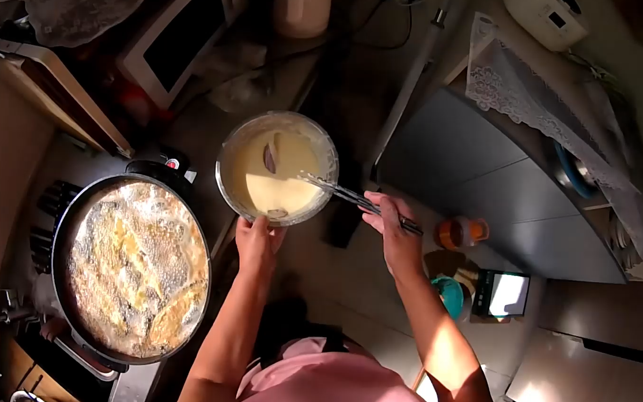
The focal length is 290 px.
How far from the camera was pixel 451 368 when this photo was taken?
0.341m

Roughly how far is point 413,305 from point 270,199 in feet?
1.119

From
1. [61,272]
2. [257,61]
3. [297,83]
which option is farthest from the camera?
[297,83]

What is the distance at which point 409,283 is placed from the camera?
1.272ft

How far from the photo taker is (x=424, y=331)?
14.91 inches

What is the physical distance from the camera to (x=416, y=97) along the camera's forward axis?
82.1 centimetres

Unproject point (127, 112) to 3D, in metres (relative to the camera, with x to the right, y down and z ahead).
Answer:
(-0.403, -0.204, 0.503)

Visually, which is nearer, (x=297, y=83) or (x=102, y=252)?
(x=102, y=252)

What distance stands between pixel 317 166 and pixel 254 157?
0.131 m

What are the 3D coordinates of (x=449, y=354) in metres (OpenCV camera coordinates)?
(0.194, 0.212, 0.349)

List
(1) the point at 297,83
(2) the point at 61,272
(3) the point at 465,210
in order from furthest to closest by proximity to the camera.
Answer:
(3) the point at 465,210 > (1) the point at 297,83 > (2) the point at 61,272

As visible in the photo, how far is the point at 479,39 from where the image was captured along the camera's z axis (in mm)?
490

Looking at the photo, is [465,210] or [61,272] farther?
[465,210]

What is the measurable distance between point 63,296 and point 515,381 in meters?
2.630

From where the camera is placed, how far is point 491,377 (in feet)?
4.854

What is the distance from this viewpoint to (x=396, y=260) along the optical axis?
398mm

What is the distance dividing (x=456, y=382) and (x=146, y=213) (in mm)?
622

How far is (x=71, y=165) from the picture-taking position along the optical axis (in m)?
0.565

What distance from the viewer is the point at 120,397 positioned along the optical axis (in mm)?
479

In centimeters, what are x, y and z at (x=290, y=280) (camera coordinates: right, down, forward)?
(-15.3, 40.9, 145.1)

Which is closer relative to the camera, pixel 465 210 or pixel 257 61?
pixel 257 61

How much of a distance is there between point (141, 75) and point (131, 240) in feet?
1.115

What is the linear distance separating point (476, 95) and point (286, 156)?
21.02 inches
